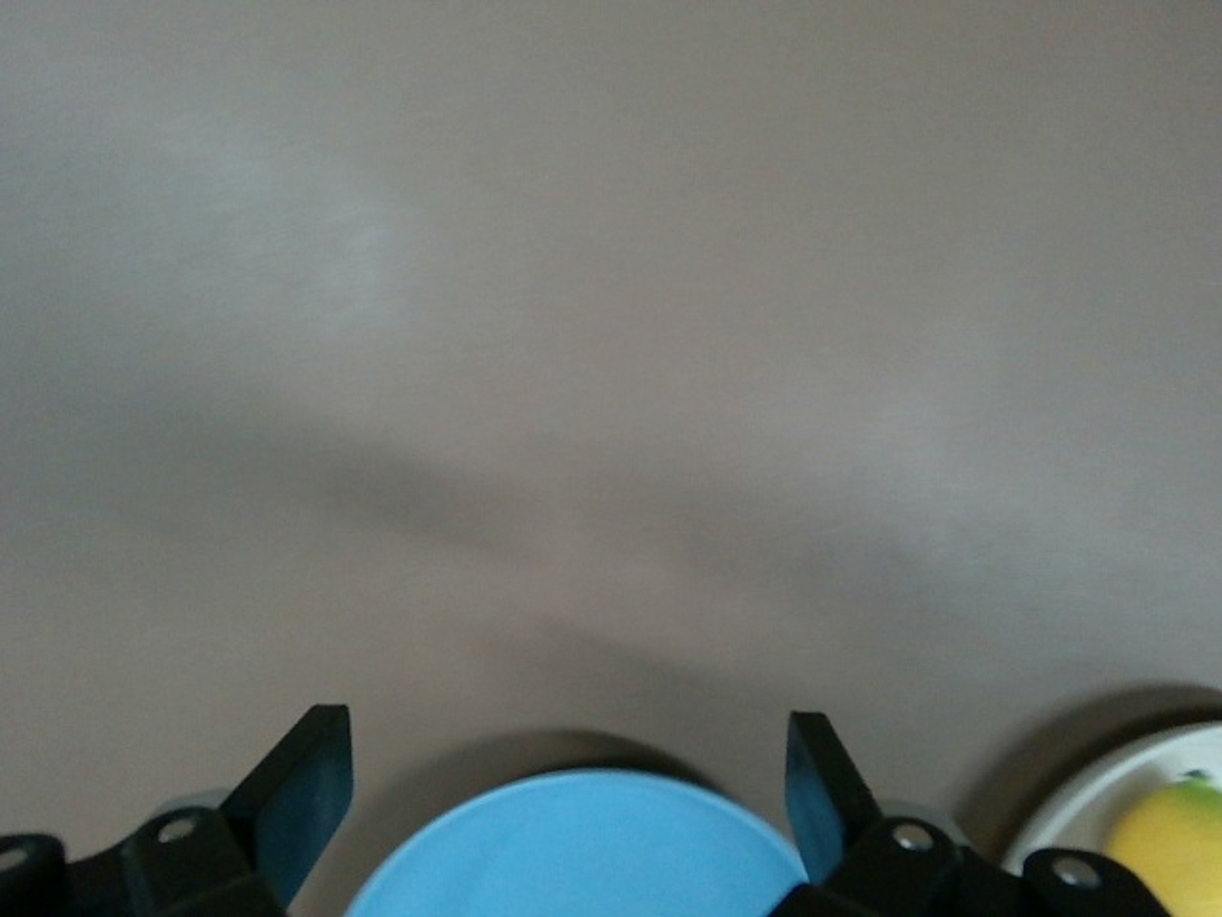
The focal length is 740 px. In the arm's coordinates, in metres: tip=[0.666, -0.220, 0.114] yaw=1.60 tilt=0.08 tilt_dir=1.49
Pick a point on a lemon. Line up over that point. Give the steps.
Lemon: pixel (1167, 851)
Where the gripper would land: (565, 602)
Offset right in the image ≈ 0.224 m
Offset up in the image ≈ -0.097 m
Image right, in the arm's axes = (cos(yaw), sin(yaw)) = (cos(1.60), sin(1.60)) = (-0.029, 1.000)
Image up, in the arm's axes = (-sin(yaw), cos(yaw)) = (-1.000, -0.029)
Move = offset right × image right + offset up × image up = 0.224 × (-0.029, 1.000) + (-0.097) × (-1.000, -0.029) = (0.091, 0.227) m
Target = tip + move = (0.666, -0.220) + (0.091, 0.227) = (0.757, 0.007) m
Distance to move = √(0.091² + 0.227²) = 0.245 m
Lined up before the move (within 0.02 m)? 0.245 ≥ 0.02, so no
